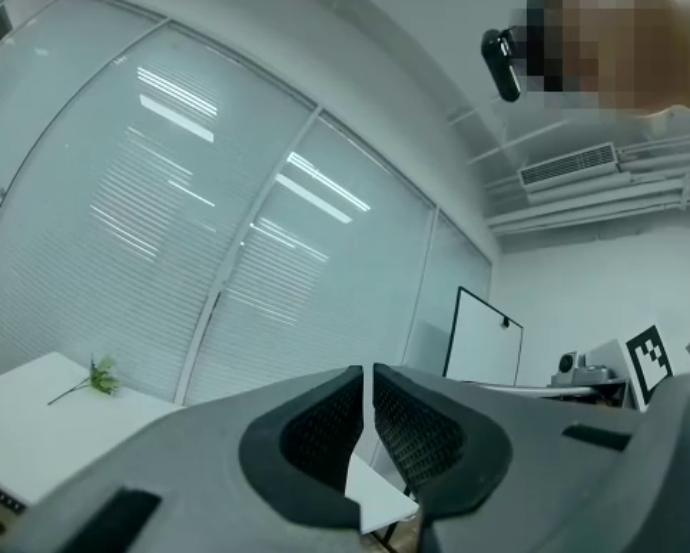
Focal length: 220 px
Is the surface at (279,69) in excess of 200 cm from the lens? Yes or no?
No
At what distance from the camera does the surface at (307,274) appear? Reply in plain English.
Looking through the camera, the surface at (307,274) is about 105 cm away.
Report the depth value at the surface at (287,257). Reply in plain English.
The surface at (287,257) is at a depth of 100 cm.
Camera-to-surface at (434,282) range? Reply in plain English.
In this image, the depth of the surface at (434,282) is roughly 157 cm.
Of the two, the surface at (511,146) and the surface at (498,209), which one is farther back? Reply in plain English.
Comparing the surface at (511,146) with the surface at (498,209), the object at greater depth is the surface at (498,209).
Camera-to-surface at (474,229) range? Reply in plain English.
The surface at (474,229) appears at a camera distance of 195 cm.
